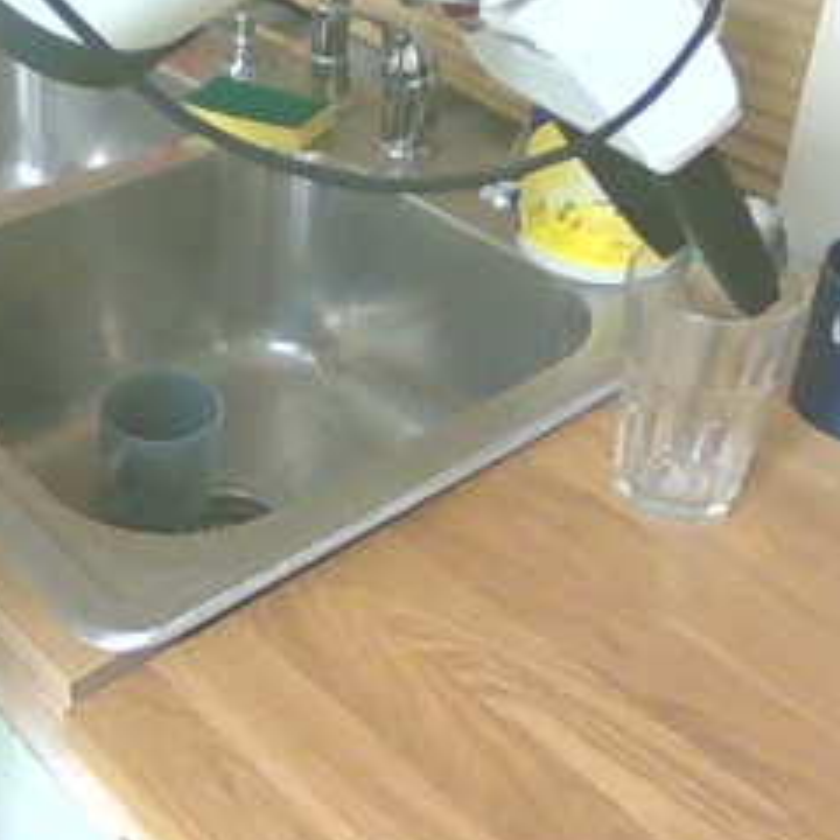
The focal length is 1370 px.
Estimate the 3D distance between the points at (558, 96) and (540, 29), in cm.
8.5
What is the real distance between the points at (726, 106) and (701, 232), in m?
0.073
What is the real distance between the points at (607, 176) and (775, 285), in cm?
9.8
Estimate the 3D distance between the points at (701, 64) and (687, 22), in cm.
1.4
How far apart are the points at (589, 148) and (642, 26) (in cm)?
15.9
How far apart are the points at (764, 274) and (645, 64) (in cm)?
13.0
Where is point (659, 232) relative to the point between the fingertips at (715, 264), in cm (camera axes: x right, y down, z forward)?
-1.4, -1.8, 3.4
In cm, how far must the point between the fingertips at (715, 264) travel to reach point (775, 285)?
4.8
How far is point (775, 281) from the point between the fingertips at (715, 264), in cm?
4.8
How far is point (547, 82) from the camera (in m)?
0.526
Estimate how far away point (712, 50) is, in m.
0.445
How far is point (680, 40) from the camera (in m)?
0.442
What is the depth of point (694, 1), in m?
0.439
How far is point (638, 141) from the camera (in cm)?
45.7
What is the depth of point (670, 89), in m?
0.447
